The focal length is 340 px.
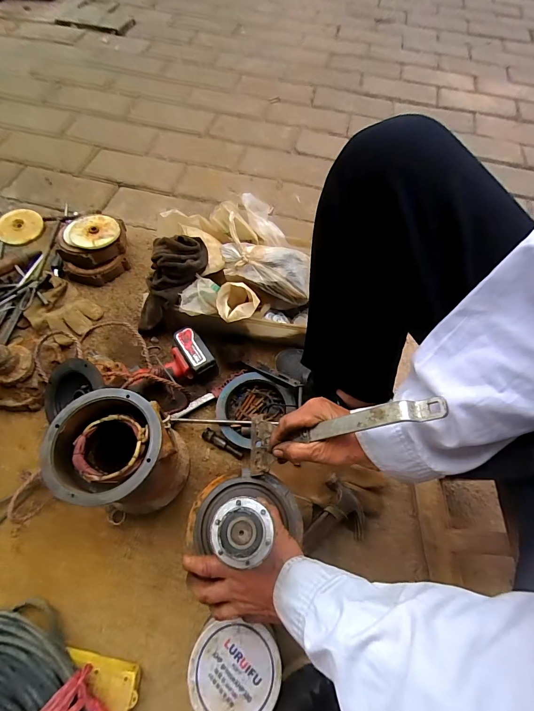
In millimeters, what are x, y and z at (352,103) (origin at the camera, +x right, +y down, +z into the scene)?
(312, -923, 1234)

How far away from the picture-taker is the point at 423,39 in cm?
141.1

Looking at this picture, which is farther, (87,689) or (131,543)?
(131,543)

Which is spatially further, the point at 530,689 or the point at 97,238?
the point at 97,238

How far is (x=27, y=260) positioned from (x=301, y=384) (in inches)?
28.46

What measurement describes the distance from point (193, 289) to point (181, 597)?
1.698ft

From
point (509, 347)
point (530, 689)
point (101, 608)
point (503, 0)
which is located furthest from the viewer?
point (503, 0)

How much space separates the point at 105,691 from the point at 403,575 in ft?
1.550

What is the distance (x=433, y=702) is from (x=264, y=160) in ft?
3.755

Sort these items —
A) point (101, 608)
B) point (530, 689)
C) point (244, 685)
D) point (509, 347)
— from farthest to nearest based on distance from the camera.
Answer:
point (101, 608) → point (244, 685) → point (509, 347) → point (530, 689)

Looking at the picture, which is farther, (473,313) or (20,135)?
(20,135)

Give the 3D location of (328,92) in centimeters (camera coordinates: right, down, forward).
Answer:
(22.0, -93.5, 119.9)

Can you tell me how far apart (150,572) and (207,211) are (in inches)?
34.24

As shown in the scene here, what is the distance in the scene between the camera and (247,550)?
26.7 cm

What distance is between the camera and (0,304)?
744 mm

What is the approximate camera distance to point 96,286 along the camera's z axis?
31.61 inches

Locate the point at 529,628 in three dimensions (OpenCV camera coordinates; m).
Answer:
(0.170, 0.177, 0.218)

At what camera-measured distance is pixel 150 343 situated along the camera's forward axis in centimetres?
73.2

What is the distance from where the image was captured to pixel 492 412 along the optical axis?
30.9 cm

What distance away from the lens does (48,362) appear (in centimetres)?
66.7

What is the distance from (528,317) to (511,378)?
5.5 centimetres

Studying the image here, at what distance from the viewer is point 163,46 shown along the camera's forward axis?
4.591 feet

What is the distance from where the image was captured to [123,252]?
80.8 cm
